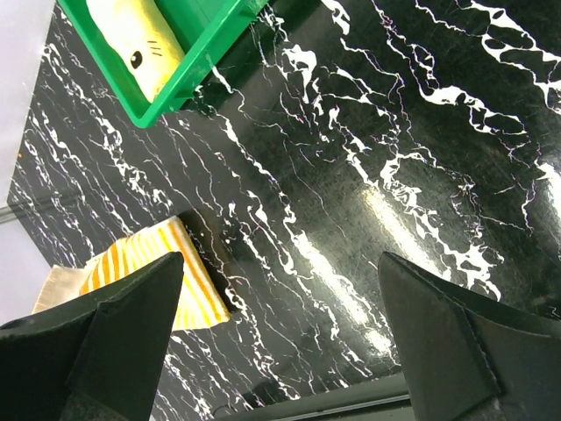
pixel of the striped towel ... x=149, y=250
point-to-point distance the spot at pixel x=304, y=85–the spot at pixel x=502, y=124 ... 18.3cm.
green tray visible ... Yes.
lens-to-spot at pixel x=138, y=310 distance ... 10.3cm.
